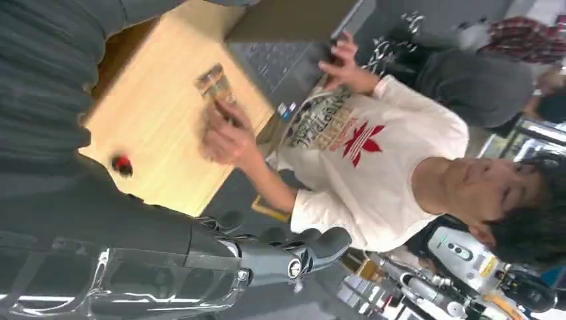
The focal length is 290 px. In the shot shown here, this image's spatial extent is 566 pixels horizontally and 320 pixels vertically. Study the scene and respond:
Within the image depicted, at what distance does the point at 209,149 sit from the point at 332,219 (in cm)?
37.9

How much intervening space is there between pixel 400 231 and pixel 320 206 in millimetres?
200

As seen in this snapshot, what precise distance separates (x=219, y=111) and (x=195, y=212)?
207mm

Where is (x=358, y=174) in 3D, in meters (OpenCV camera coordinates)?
(0.196, 0.032, 0.754)

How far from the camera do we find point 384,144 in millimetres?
734

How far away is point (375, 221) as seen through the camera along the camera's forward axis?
71.0 cm

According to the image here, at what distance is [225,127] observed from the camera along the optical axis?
48.4 cm

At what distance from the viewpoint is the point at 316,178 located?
0.856m

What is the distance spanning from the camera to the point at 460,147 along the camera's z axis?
68.4 centimetres

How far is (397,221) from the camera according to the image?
68.8 centimetres

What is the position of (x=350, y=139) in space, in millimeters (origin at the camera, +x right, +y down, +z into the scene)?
(184, -63, 790)

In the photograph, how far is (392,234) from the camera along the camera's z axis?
0.696 m

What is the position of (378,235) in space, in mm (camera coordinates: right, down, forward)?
(234, 181, 708)

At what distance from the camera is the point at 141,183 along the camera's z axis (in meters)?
0.446

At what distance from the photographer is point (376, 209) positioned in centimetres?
71.3

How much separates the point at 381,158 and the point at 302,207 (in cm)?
23.3
